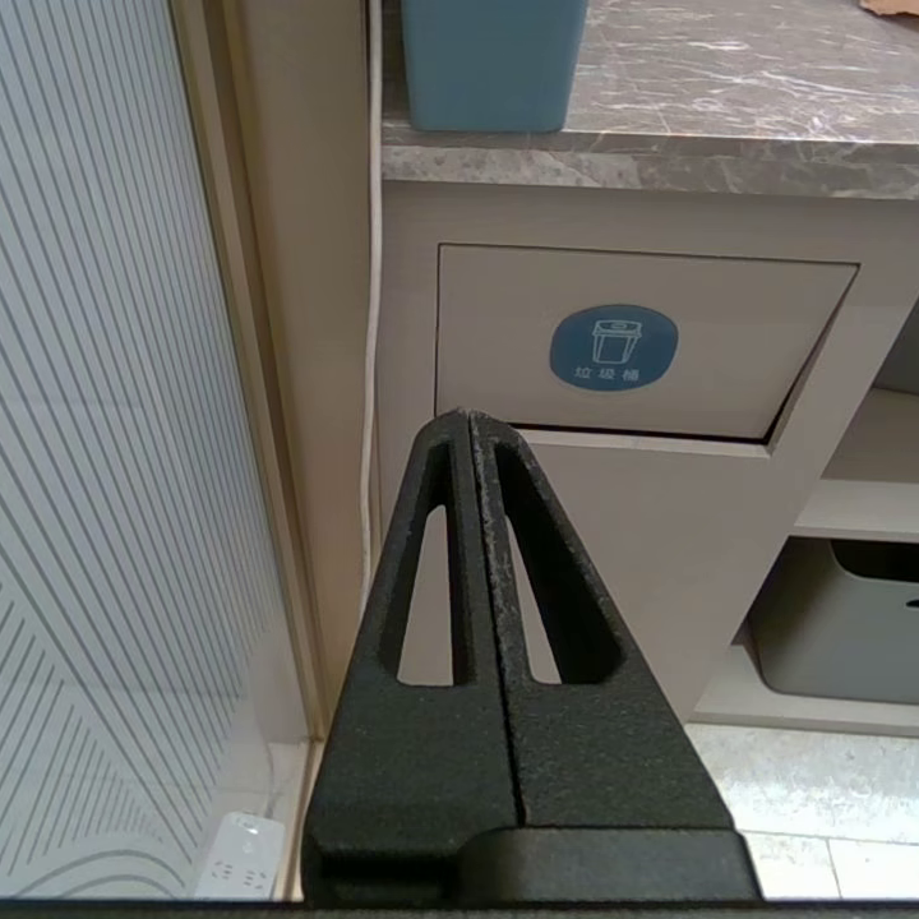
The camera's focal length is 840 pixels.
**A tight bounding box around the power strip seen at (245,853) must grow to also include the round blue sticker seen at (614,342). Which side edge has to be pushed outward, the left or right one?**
right

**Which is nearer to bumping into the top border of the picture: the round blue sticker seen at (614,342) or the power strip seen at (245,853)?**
the round blue sticker

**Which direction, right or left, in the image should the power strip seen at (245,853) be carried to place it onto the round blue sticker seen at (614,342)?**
right

